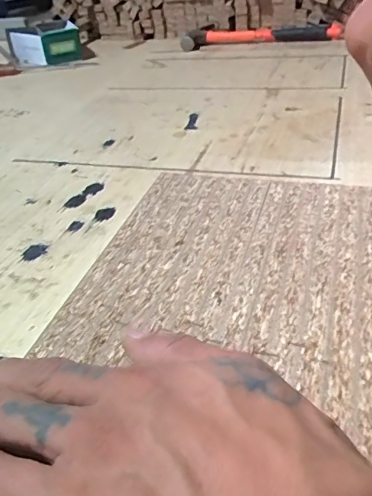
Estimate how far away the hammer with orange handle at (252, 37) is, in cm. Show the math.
Endpoints: (181, 41), (342, 28)
Real size ≈ 27.3 cm
Apparent size = √((342 - 181)² + (41 - 28)²) = 162 px
Focal length ≈ 460 px
Distance from the camera = focal length · real size / apparent size = 460 · 27.3 / 162 = 77.5 cm
